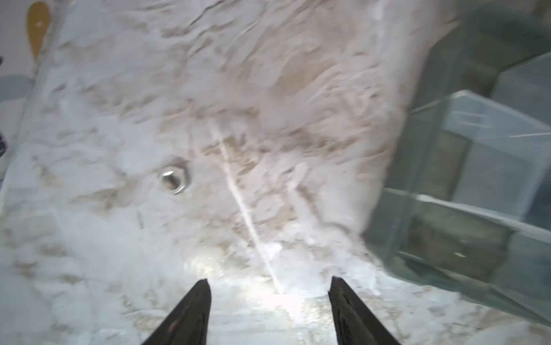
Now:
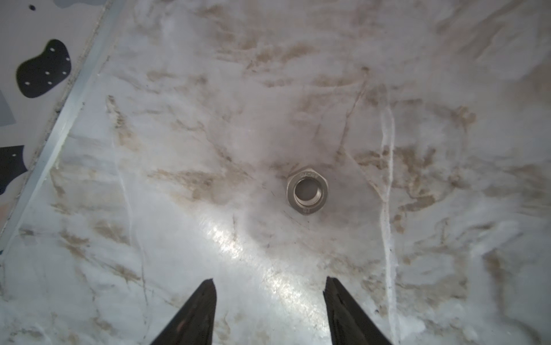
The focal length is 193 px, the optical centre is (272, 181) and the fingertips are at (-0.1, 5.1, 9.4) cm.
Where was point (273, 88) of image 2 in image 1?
[140, 124]
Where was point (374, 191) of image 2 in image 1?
[218, 168]
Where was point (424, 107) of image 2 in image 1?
[229, 112]
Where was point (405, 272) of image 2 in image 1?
[256, 214]
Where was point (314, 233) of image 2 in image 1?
[192, 206]
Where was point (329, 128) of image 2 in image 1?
[180, 139]
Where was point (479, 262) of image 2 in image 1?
[294, 193]
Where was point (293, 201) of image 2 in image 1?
[172, 189]
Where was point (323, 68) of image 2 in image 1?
[166, 105]
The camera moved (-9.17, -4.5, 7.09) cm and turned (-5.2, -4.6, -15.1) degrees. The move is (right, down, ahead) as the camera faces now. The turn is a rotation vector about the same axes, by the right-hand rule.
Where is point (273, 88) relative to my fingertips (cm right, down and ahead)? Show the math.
Match in image 1: (140, 124)
Lens distortion: small
Without the rotation = (140, 124) rotated by (5.2, 4.6, 15.1) degrees = (178, 77)
Parallax in x = 178 − 273 = -95 px
Pixels from centre = 178 − 272 = -94 px
Depth = (focal length × move right − pixels from centre × move ahead) ÷ parallax = (193 × (-9.17) − (-94) × 7.09) ÷ (-95) = (-1769.81 − (-666.46)) ÷ (-95) = -1103.35 ÷ (-95) = 11.6 cm
Right of the camera ≈ 0.1 cm
Down from the camera ≈ -5.2 cm
Offset = (right, down, depth) − fingertips = (0.1, -5.2, 11.6) − (-0.1, 5.1, 9.4) = (0.2, -10.3, 2.2) cm
If I closed now, would that point be between the fingertips? no
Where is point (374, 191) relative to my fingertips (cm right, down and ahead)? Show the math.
Match in image 1: (218, 168)
Lens distortion: small
Without the rotation = (218, 168) rotated by (5.2, 4.6, 15.1) degrees = (241, 139)
Parallax in x = 241 − 374 = -133 px
Pixels from centre = 241 − 272 = -31 px
Depth = (focal length × move right − pixels from centre × move ahead) ÷ parallax = (193 × (-9.17) − (-31) × 7.09) ÷ (-133) = (-1769.81 − (-219.79)) ÷ (-133) = -1550.02 ÷ (-133) = 11.7 cm
Right of the camera = (x − centre x) × depth ÷ focal length = (374 − 272) × 11.7 ÷ 193 = 6.2 cm
Down from the camera = (y − centre y) × depth ÷ focal length = (191 − 181) × 11.7 ÷ 193 = 0.6 cm
Offset = (right, down, depth) − fingertips = (6.2, 0.6, 11.7) − (-0.1, 5.1, 9.4) = (6.3, -4.5, 2.3) cm
If I closed now, would that point be between the fingertips? no
